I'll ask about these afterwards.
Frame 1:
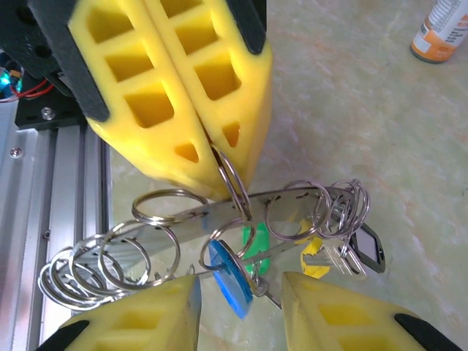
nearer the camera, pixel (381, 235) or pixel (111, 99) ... pixel (111, 99)
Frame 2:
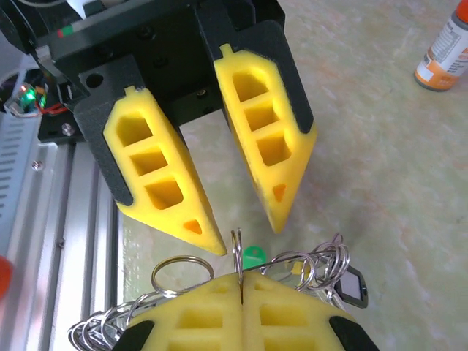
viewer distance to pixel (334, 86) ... 39 cm
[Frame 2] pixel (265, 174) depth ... 10 cm
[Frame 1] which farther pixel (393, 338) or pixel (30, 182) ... pixel (30, 182)
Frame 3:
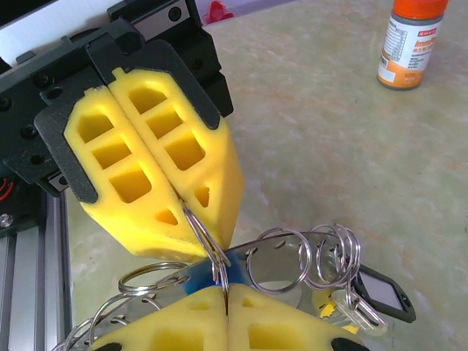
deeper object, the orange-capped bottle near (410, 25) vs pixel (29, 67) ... the orange-capped bottle near (410, 25)
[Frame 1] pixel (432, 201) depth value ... 27 cm
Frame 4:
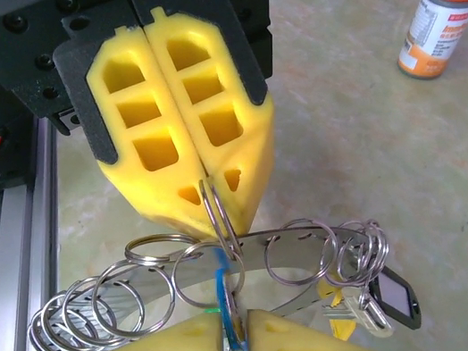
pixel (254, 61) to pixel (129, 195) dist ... 5 cm
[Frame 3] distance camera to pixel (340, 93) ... 44 cm
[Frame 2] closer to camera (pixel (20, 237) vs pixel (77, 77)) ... pixel (77, 77)
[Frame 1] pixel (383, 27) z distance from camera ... 42 cm
